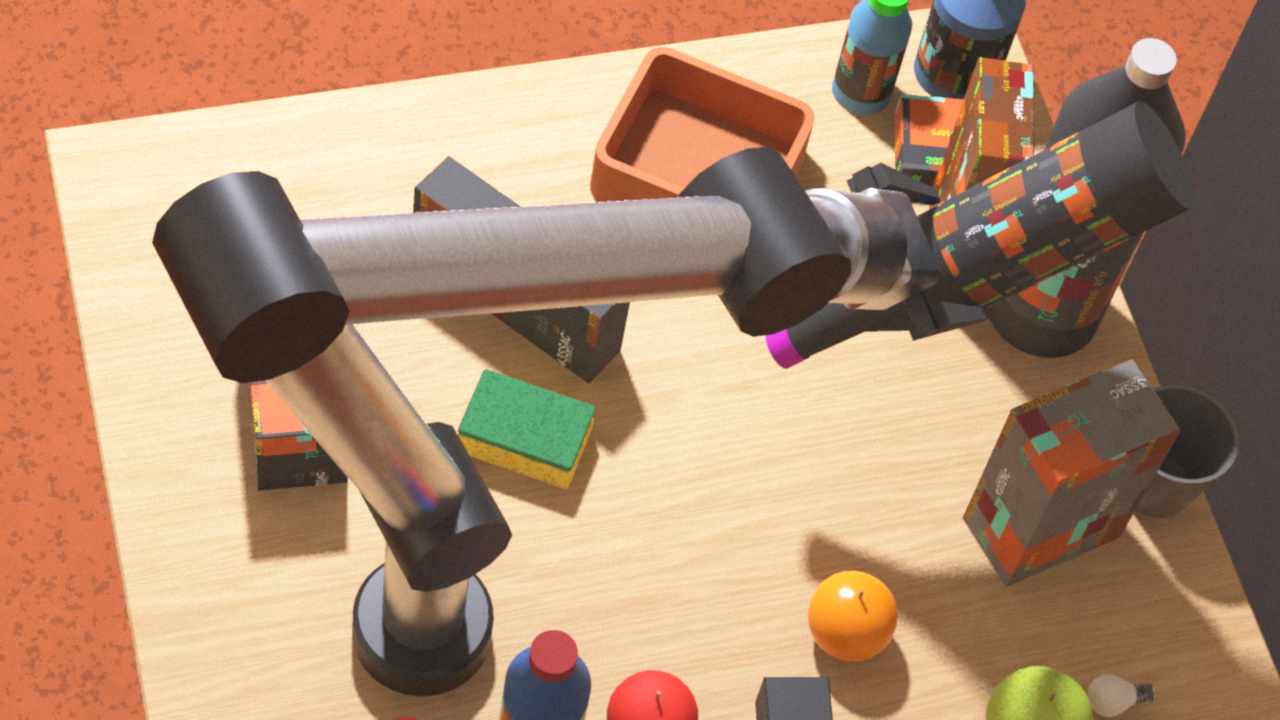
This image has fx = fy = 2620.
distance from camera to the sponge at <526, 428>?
From where the picture was taken, the sponge at <526, 428> is about 1.85 metres away.
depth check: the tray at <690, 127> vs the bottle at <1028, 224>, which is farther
Of the tray at <690, 127> and the bottle at <1028, 224>, the one farther from the camera is the tray.
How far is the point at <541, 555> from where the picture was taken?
The estimated depth of the point at <541, 555> from the camera is 1.84 metres.
